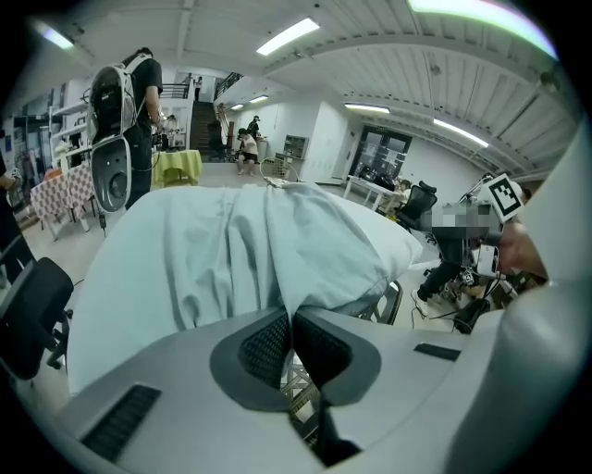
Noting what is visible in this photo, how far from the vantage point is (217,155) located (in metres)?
3.48

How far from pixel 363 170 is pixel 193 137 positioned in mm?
5451

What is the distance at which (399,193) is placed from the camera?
2.42 meters

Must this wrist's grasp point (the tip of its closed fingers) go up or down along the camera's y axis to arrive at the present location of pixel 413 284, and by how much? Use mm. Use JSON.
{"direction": "down", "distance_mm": 567}

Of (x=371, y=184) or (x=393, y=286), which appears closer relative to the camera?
(x=393, y=286)

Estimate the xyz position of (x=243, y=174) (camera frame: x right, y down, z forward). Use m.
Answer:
(-1.330, -1.694, 3.467)

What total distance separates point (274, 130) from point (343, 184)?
3384mm

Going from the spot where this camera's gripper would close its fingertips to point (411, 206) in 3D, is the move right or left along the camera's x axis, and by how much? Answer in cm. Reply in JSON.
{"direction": "right", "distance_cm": 216.7}

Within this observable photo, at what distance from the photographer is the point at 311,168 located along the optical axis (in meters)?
3.88

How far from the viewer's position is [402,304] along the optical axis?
1.17m

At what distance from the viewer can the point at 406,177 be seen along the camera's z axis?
3.77 meters

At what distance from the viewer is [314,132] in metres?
3.18

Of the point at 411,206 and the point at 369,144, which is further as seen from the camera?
the point at 369,144

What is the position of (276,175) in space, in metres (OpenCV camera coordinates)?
(-0.511, -1.866, 3.989)

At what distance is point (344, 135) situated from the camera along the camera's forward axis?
3892 millimetres

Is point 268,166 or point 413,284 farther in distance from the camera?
point 268,166

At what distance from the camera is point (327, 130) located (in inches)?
133.87

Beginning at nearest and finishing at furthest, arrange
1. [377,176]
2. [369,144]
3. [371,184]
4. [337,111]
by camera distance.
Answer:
[371,184], [377,176], [337,111], [369,144]

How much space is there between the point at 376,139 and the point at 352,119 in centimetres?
124.2

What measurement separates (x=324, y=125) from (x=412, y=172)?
3293mm

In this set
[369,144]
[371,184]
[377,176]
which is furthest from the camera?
[369,144]

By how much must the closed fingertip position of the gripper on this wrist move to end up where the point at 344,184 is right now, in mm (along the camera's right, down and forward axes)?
(2115, -2222, 5251)

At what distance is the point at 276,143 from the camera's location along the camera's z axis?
4.19m

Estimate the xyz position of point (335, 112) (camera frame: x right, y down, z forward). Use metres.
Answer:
(1.218, -3.600, 3.133)

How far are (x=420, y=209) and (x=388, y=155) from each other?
3.41 metres

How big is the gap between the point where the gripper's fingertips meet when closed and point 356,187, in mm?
5841

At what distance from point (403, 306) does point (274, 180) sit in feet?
6.73
